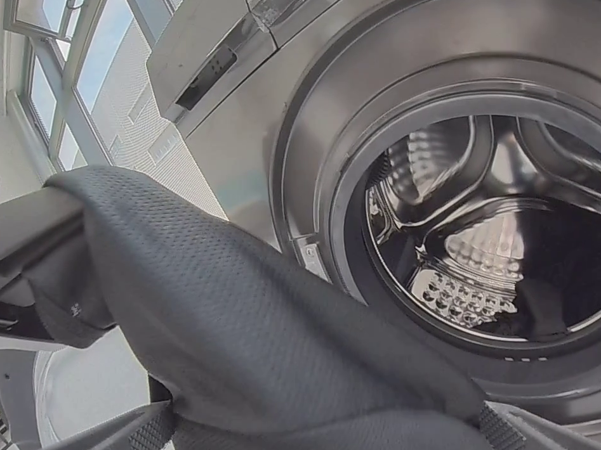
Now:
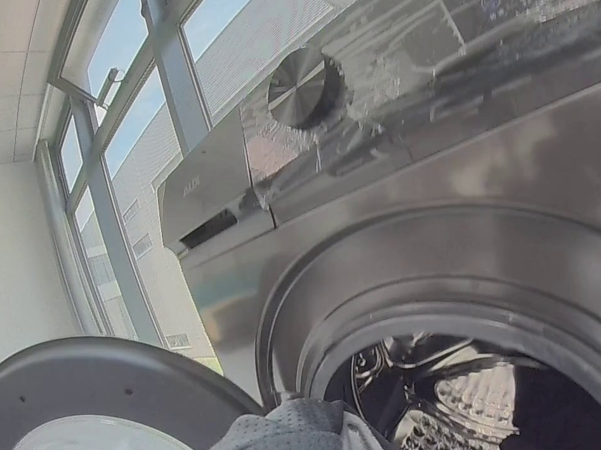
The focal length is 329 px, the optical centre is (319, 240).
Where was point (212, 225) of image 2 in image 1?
[210, 72]
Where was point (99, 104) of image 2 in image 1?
[62, 38]
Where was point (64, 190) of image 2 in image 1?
[43, 135]
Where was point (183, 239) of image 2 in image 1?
[180, 101]
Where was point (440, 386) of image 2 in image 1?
[449, 241]
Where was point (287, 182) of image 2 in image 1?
out of view
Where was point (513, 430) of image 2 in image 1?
[524, 278]
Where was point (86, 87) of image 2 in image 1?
[45, 24]
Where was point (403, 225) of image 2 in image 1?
[407, 13]
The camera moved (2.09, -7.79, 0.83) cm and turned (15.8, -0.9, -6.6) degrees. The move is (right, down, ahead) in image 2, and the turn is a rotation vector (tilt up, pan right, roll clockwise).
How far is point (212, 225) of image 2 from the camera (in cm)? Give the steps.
Same point in image 1: (210, 72)
Lens distortion: too large to triangulate
Depth ≈ 33.5 cm
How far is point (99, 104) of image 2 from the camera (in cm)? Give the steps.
Same point in image 1: (62, 38)
Lens distortion: too large to triangulate
Depth ≈ 211.4 cm
